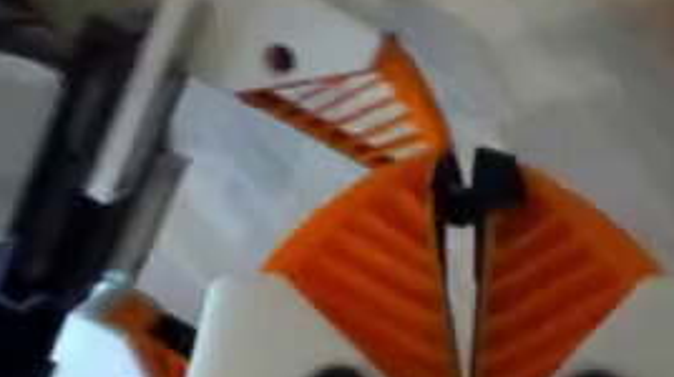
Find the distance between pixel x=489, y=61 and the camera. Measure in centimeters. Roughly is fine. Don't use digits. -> Forty-five centimetres.
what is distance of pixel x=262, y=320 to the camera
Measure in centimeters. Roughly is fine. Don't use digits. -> Sixteen centimetres.
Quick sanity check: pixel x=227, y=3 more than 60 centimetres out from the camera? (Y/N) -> N.
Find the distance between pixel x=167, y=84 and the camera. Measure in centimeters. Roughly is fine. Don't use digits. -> Twenty-eight centimetres.
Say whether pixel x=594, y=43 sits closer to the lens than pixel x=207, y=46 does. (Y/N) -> N.
